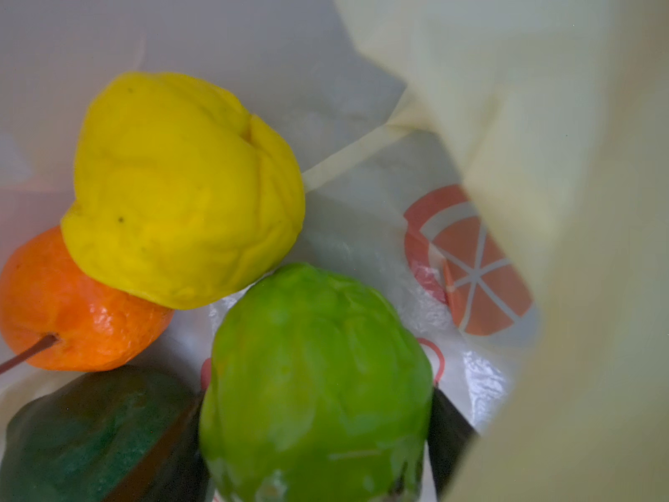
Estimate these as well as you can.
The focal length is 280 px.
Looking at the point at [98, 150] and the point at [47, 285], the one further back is the point at [47, 285].
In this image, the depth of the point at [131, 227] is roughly 6.8 centimetres.
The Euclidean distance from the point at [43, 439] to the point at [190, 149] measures 12.4 centimetres.
